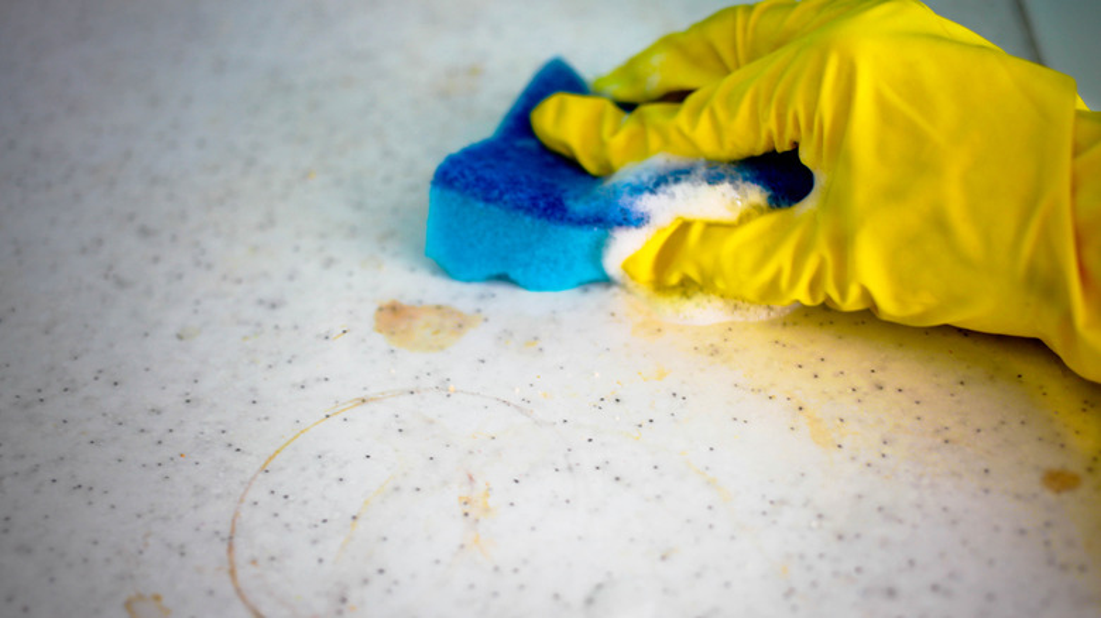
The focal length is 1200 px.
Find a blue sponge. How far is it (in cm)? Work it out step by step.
Location: (561, 201)
Endpoints: (428, 217), (806, 170)
Apparent size = sqrt((806 - 428)**2 + (217 - 170)**2) = 381 px
Real size ~ 11.0 cm
Depth = focal length * real size / apparent size = 1200 * 11.0 / 381 = 34.6 cm
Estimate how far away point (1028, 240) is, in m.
0.293
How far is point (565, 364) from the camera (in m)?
0.333
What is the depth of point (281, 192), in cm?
39.6
